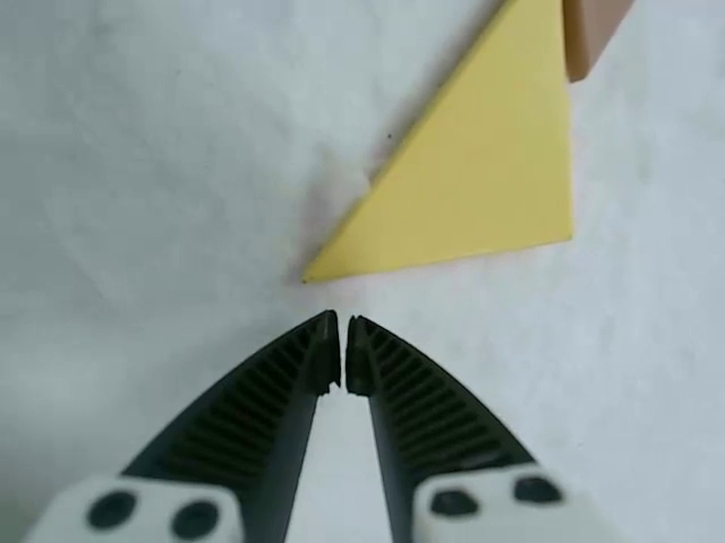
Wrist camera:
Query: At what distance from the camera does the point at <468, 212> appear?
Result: Maybe 14.1 cm.
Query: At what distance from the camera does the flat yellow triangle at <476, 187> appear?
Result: Maybe 14.0 cm.
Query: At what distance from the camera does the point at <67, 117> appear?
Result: Maybe 13.1 cm.
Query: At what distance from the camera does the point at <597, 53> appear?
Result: Maybe 13.6 cm.
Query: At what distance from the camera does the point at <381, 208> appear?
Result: Maybe 13.9 cm.
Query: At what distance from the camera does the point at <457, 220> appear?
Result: Maybe 14.1 cm.
